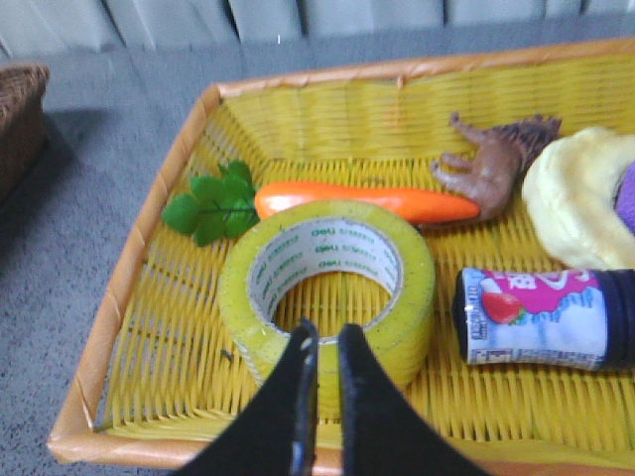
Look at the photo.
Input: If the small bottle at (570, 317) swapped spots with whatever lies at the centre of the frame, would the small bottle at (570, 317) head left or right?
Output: left
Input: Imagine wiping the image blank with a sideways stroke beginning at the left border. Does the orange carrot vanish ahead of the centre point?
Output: no
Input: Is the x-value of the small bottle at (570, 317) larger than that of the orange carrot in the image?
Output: yes
